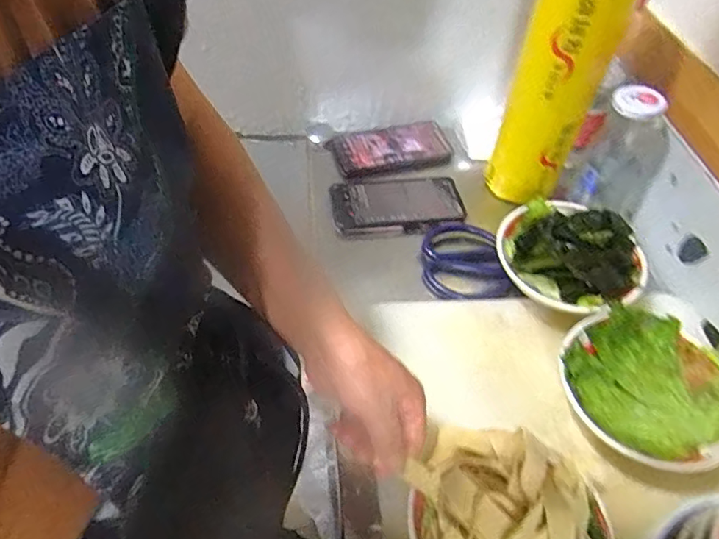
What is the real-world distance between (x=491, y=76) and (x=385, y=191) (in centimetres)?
20.0

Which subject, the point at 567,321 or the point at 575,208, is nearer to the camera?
the point at 567,321

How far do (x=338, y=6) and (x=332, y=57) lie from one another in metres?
0.062

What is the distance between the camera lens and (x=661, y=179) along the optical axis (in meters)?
0.611

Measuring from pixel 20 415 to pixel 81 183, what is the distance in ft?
0.274

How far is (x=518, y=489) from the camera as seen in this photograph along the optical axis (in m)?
0.345

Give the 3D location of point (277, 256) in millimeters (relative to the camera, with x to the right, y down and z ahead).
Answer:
(-61, -9, 385)

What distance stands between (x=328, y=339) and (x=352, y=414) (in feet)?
0.185

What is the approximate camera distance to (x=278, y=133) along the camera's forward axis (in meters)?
0.769

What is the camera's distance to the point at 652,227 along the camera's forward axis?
62.3cm

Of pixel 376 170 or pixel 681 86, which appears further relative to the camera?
pixel 376 170

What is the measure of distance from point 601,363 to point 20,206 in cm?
47.6

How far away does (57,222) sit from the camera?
0.605 ft

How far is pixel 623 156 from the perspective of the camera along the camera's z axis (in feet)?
2.132

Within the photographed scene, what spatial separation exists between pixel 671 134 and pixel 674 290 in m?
0.170

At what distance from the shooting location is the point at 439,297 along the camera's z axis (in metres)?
0.587

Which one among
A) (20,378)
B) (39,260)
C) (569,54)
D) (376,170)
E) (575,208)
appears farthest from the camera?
(376,170)

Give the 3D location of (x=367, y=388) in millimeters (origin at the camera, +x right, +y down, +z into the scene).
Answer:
(5, 83, 362)

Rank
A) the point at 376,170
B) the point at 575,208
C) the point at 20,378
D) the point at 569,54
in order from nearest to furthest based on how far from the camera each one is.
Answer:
the point at 20,378 → the point at 569,54 → the point at 575,208 → the point at 376,170

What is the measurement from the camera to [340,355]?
368 mm

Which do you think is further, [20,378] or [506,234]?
[506,234]

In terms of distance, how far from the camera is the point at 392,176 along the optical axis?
27.71 inches

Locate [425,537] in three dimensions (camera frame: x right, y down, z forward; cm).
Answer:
(4.6, 19.1, 37.1)
